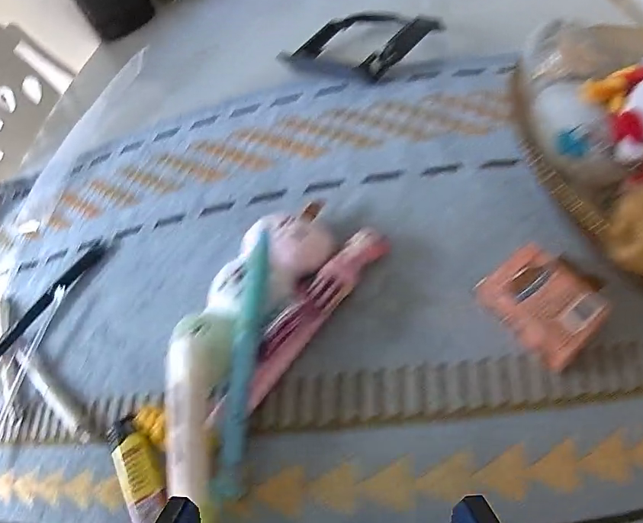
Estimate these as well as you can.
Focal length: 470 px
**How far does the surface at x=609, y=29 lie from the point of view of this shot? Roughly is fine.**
About 0.27 metres from the camera.

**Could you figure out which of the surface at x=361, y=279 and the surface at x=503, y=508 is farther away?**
The more distant is the surface at x=361, y=279.

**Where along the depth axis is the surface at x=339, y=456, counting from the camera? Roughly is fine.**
About 0.21 metres from the camera.

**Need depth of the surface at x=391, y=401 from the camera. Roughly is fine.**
0.22 metres from the camera.

